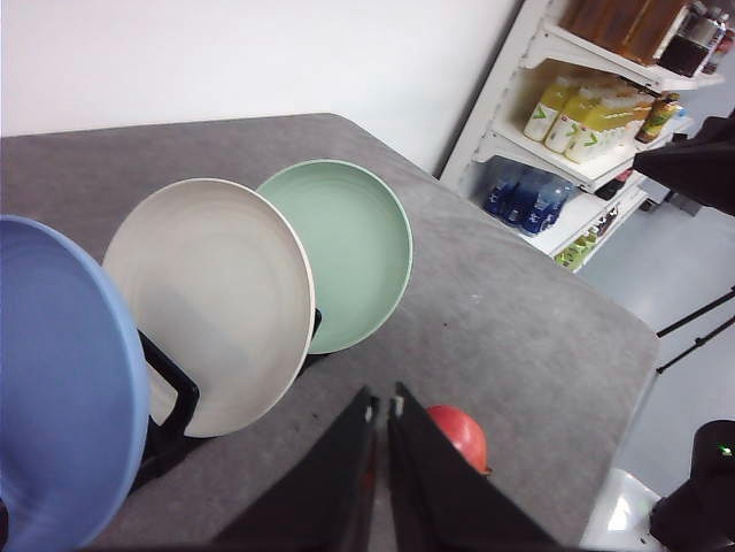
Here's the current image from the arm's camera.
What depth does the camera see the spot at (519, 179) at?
It's roughly 73.2 inches from the lens.
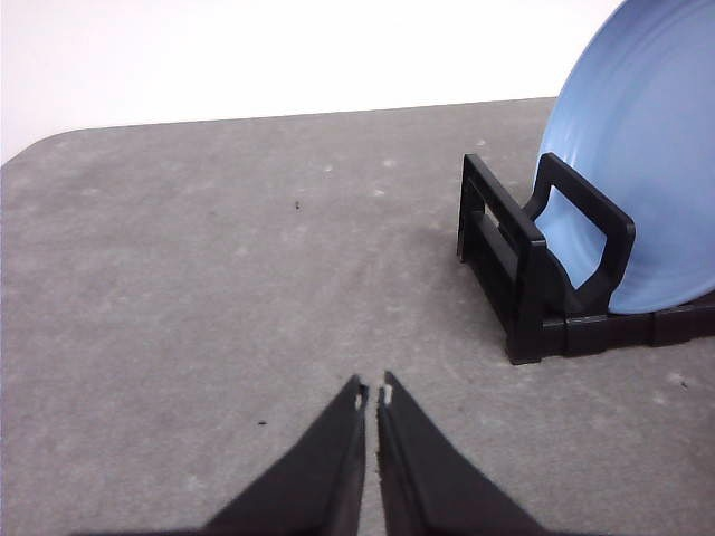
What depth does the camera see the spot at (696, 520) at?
It's roughly 8.1 inches from the lens.
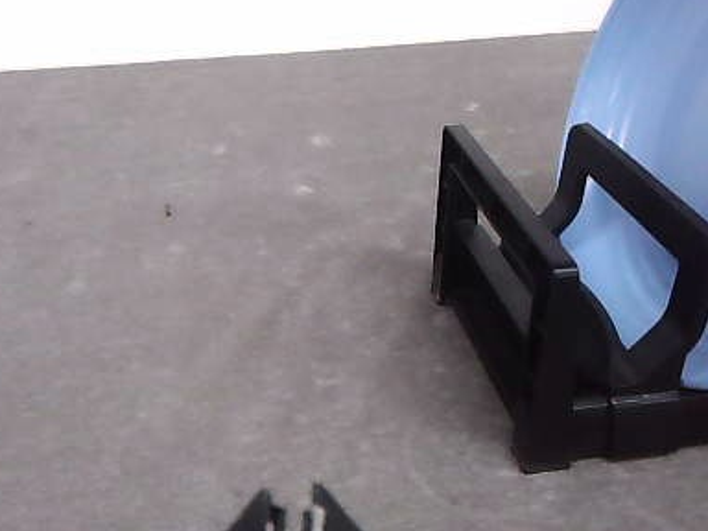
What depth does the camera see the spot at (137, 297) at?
It's roughly 15.2 inches from the lens.
